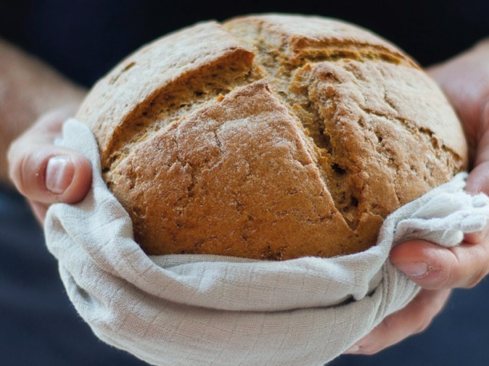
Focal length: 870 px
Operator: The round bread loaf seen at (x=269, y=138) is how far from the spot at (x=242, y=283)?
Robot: approx 8 centimeters
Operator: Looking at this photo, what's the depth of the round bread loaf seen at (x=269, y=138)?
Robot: The camera is 46 centimeters from the round bread loaf seen at (x=269, y=138).
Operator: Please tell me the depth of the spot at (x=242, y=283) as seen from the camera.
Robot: Looks like 44 centimeters.
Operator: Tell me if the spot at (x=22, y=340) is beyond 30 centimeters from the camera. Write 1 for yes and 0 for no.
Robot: 1
